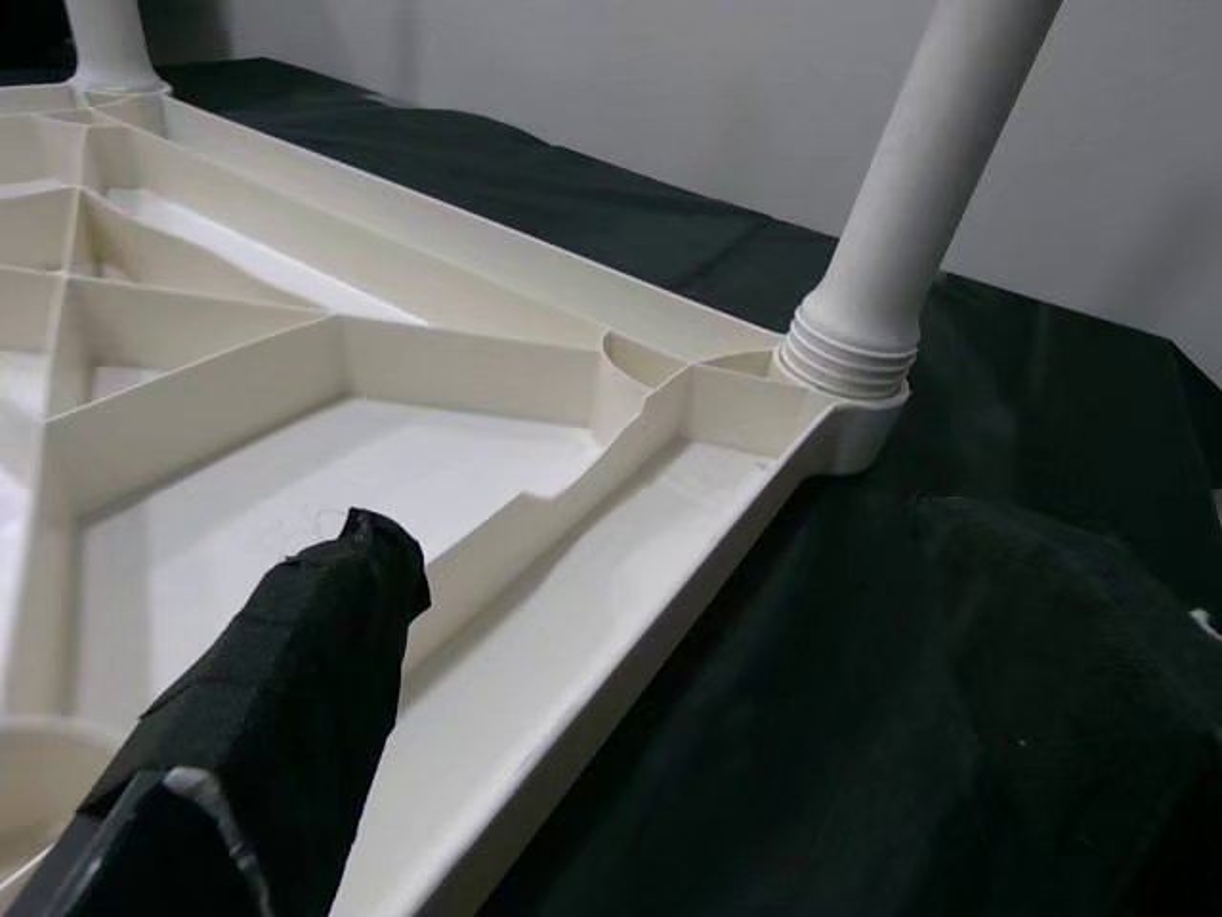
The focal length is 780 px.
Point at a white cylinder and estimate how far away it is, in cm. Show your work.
Position in the image: (854, 335)
Edges: (871, 163), (965, 206)
Apparent size = √((965 - 871)² + (206 - 163)²) = 103 px
Real size ≈ 3.6 cm
Distance = focal length · real size / apparent size = 780 · 3.6 / 103 = 27.3 cm
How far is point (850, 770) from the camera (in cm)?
18.9
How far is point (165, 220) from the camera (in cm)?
39.6
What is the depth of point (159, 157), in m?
0.42
